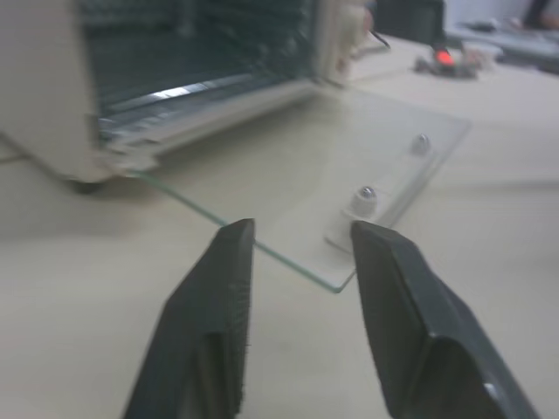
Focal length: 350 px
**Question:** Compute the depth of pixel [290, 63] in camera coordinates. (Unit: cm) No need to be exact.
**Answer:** around 36 cm

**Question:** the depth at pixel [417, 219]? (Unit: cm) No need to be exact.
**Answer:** around 22 cm

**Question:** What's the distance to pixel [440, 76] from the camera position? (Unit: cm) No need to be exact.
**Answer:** around 49 cm

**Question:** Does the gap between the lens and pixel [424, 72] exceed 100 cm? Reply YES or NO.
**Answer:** NO

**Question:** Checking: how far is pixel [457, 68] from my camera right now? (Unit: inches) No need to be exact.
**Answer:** around 21 in

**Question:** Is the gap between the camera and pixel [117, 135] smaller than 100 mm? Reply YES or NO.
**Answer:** NO

